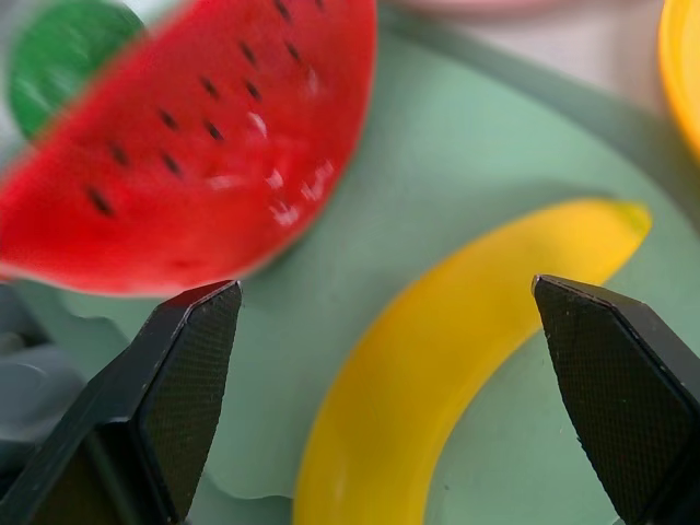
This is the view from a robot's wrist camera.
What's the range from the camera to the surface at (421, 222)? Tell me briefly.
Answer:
Maybe 15.9 cm.
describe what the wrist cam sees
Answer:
Two black gripper fingers reach in from the lower left and lower right, over a pale green surface. A yellow banana lies between them, and a red watermelon slice with black seeds is at the upper left. There's also a shiny green object at the top left and part of a yellow-orange rim at the top right.
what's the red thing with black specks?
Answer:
a toy watermelon slice
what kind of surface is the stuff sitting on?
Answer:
The items are on a smooth, pale green surface.
